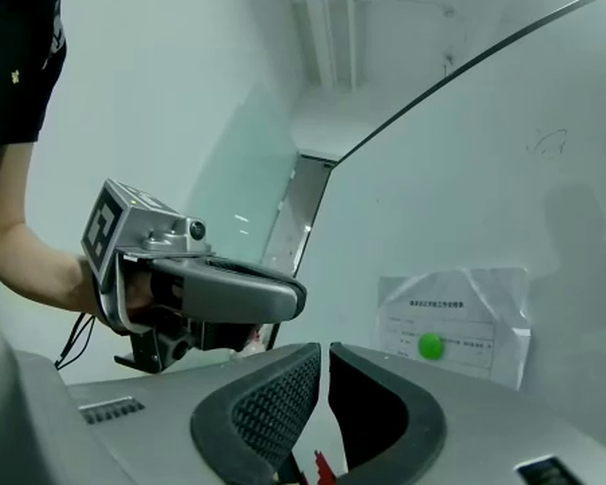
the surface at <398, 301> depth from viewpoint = 10.2 inches
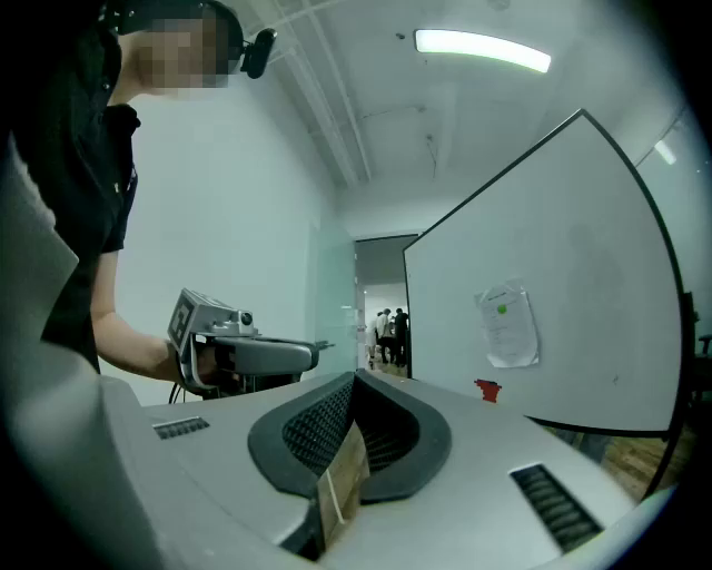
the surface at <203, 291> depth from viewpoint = 26.1 inches
